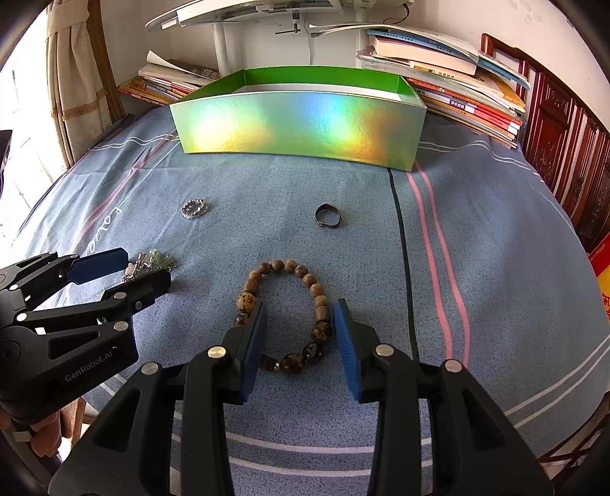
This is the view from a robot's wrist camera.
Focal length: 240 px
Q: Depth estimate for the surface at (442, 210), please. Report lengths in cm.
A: about 17.7 cm
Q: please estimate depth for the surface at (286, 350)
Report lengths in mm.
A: about 117 mm
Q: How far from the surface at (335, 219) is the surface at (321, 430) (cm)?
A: about 14.2 cm
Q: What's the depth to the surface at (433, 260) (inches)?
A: about 5.8 in
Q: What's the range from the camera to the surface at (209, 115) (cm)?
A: about 21.2 cm
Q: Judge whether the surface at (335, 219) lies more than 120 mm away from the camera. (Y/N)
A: Y
